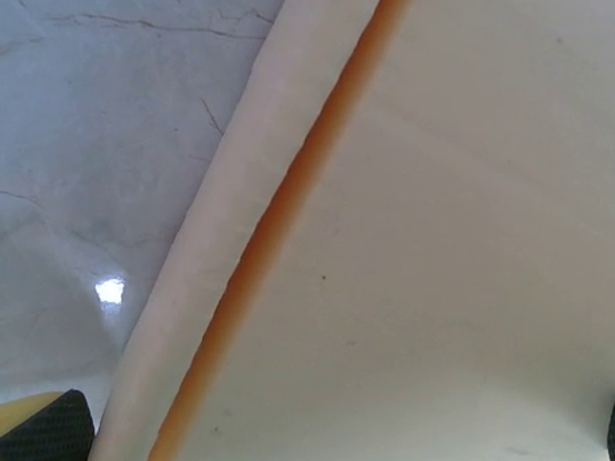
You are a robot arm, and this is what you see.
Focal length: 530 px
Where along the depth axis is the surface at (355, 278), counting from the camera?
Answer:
0.104 metres
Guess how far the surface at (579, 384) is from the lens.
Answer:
0.128 metres
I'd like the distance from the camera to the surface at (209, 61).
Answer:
0.089 metres
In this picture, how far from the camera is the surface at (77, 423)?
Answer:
0.093 metres
